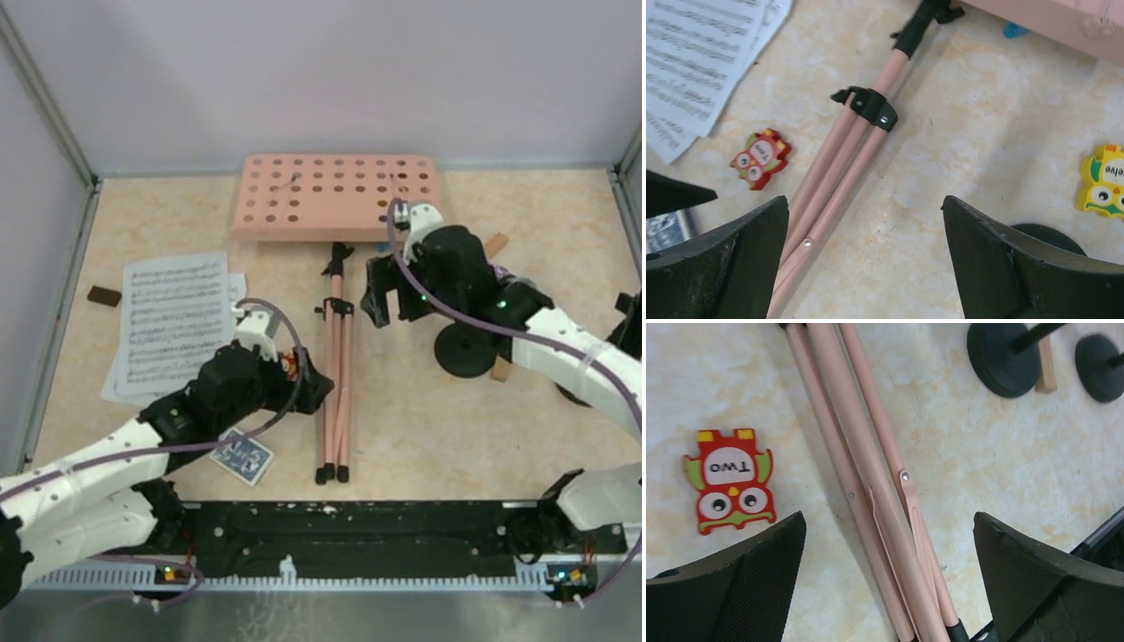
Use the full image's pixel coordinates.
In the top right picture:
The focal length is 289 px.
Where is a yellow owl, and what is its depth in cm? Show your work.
Pixel: (1112, 182)
Endpoints: (1106, 216), (1116, 144)
Size in pixels = sqrt((1116 - 1106)^2 + (216 - 144)^2) = 73 px
True size ≈ 7.0 cm
Depth = focal length * true size / size in pixels = 289 * 7.0 / 73 = 27.7 cm
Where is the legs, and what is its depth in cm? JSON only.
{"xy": [838, 167], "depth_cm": 30.8}
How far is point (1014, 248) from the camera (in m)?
0.082
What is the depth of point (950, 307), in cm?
30.5
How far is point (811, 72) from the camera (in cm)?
36.9
